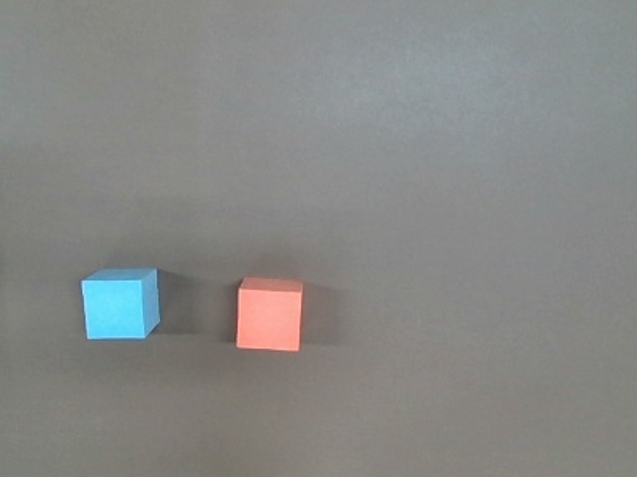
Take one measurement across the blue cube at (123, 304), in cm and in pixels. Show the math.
Real size ≈ 7.4 cm
Opposite edges: (83, 306), (159, 303)
Size in the image = √((159 − 83)² + (306 − 303)²) = 76 px
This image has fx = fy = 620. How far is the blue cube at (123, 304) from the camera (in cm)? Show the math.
Depth = focal length × real size / size in the image = 620 × 7.4 / 76 = 60.4 cm
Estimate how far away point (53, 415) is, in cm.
68.6
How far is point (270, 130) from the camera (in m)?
0.620
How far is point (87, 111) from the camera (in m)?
0.619
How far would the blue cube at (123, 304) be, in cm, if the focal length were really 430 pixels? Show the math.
Depth = focal length × real size / size in the image = 430 × 7.4 / 76 = 41.9 cm
